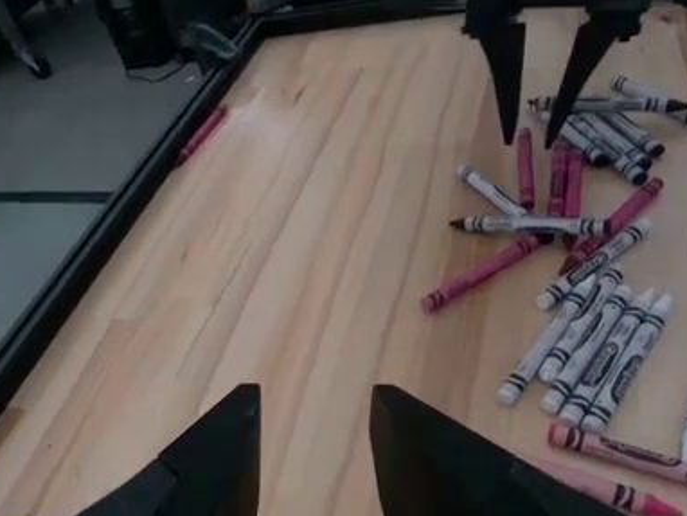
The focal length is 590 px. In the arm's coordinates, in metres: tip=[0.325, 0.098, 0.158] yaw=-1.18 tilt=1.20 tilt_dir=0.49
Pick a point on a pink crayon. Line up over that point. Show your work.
Pink crayon: pixel (574, 189)
Going straight down, the gripper lands: below the picture
Gap right in the picture ≈ 0.145 m
Gap up in the picture ≈ 0.241 m
Picture right, in the arm's axes = (cos(yaw), sin(yaw)) = (cos(-1.18), sin(-1.18)) = (0.381, -0.925)
Picture up, in the arm's axes = (-sin(yaw), cos(yaw)) = (0.925, 0.381)
Move = gap right · picture right + gap up · picture up = 0.145 · (0.381, -0.925) + 0.241 · (0.925, 0.381) = (0.278, -0.042) m
New position = tip + move = (0.325, 0.098) + (0.278, -0.042) = (0.603, 0.056) m
Length of the move = √(0.278² + (-0.042)²) = 0.281 m
Lined up to begin with (within 0.02 m)? 0.281 ≥ 0.02, so no
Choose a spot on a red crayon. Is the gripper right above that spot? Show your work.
Red crayon: pixel (621, 218)
Going straight down, the gripper lands: below the picture
Gap right in the picture ≈ 0.158 m
Gap up in the picture ≈ 0.208 m
Picture right, in the arm's axes = (cos(yaw), sin(yaw)) = (cos(-1.18), sin(-1.18)) = (0.381, -0.925)
Picture up, in the arm's axes = (-sin(yaw), cos(yaw)) = (0.925, 0.381)
Move = gap right · picture right + gap up · picture up = 0.158 · (0.381, -0.925) + 0.208 · (0.925, 0.381) = (0.253, -0.067) m
New position = tip + move = (0.325, 0.098) + (0.253, -0.067) = (0.578, 0.031) m
Length of the move = √(0.253² + (-0.067)²) = 0.262 m
Lined up (within 0.02 m)? 0.262 ≥ 0.02, so no
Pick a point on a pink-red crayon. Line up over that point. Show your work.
Pink-red crayon: pixel (513, 254)
Going straight down, the gripper lands: below the picture
Gap right in the picture ≈ 0.096 m
Gap up in the picture ≈ 0.198 m
Picture right, in the arm's axes = (cos(yaw), sin(yaw)) = (cos(-1.18), sin(-1.18)) = (0.381, -0.925)
Picture up, in the arm's axes = (-sin(yaw), cos(yaw)) = (0.925, 0.381)
Move = gap right · picture right + gap up · picture up = 0.096 · (0.381, -0.925) + 0.198 · (0.925, 0.381) = (0.220, -0.013) m
New position = tip + move = (0.325, 0.098) + (0.220, -0.013) = (0.545, 0.085) m
Length of the move = √(0.220² + (-0.013)²) = 0.220 m
Lined up to begin with (within 0.02 m)? 0.220 ≥ 0.02, so no
